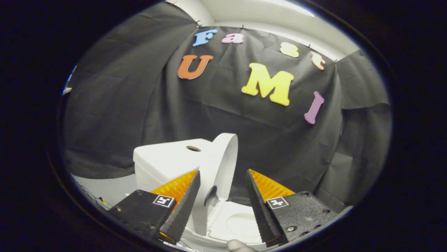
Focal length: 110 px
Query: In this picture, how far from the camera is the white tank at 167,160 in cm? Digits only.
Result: 18.5
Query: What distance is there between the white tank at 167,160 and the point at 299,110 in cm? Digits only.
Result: 95.5
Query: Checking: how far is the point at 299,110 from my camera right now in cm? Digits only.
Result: 77.7
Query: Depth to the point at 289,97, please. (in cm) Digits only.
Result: 78.4
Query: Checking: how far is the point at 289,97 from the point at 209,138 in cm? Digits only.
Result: 78.2
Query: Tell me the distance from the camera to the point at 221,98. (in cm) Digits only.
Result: 89.9
